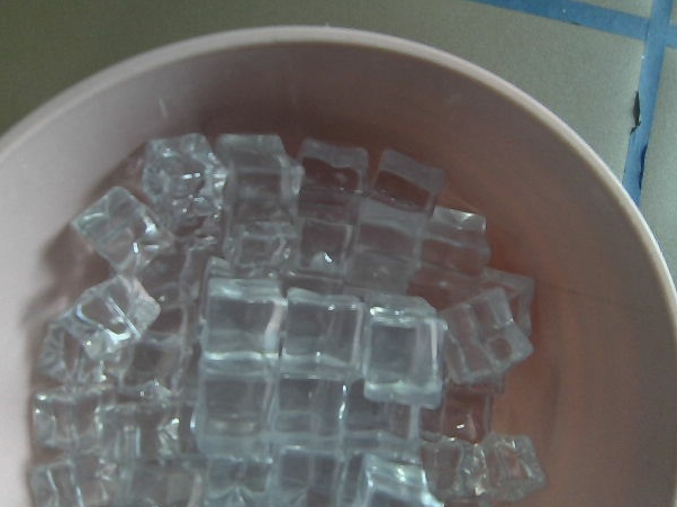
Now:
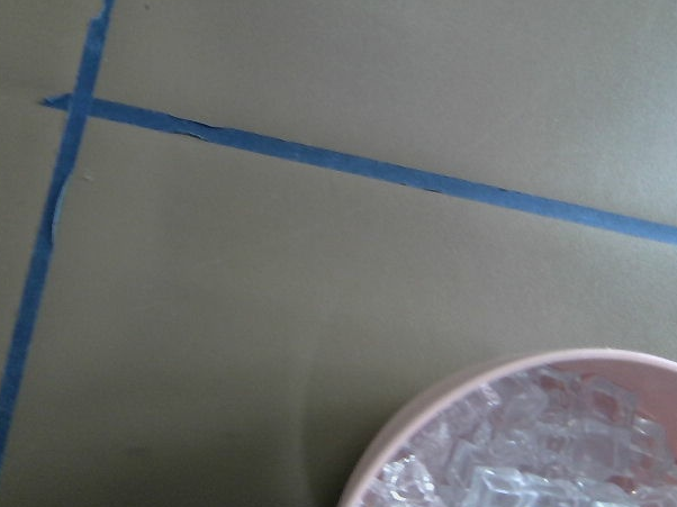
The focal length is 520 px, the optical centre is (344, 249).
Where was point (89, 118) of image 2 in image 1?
out of view
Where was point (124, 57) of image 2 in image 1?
out of view
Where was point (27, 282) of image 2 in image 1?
out of view
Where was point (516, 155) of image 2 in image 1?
out of view
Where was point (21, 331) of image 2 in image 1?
out of view
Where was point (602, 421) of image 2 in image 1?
[389, 206]
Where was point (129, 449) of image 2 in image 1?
out of view
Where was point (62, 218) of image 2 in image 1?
out of view
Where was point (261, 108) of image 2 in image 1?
out of view
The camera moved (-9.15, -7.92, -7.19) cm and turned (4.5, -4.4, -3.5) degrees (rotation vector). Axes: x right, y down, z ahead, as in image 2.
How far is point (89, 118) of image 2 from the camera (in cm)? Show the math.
In image 1: out of view, so can't triangulate
Depth ≈ 27.1 cm
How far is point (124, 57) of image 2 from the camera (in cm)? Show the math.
In image 1: out of view, so can't triangulate
Depth ≈ 27.3 cm
